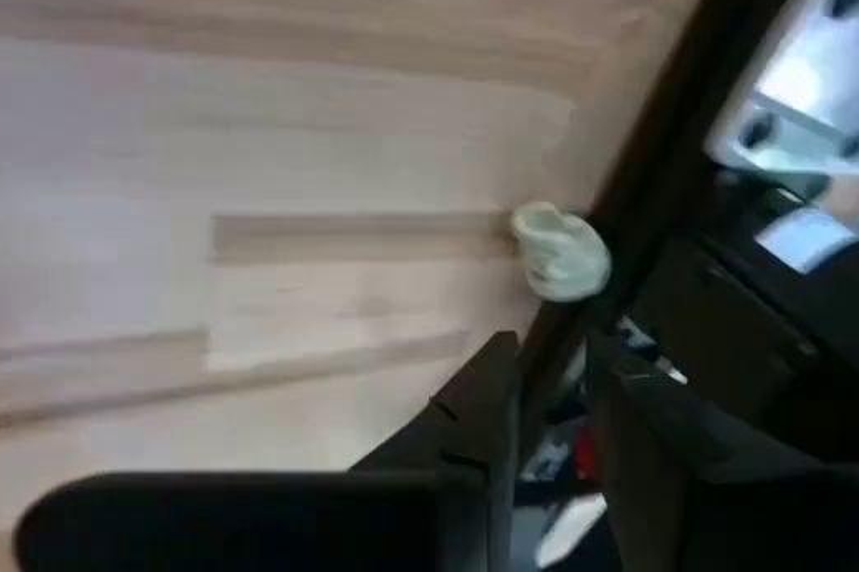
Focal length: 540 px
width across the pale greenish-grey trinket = 2.1 centimeters
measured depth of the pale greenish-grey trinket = 13.4 centimeters
